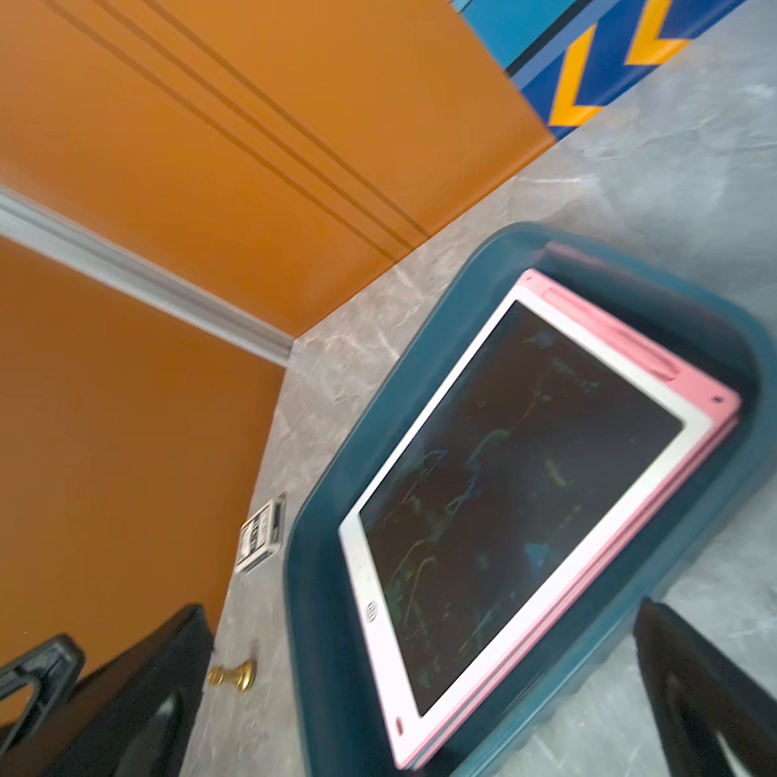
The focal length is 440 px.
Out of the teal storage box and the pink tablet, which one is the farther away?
The teal storage box
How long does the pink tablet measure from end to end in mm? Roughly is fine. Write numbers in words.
Two hundred eighty-six millimetres
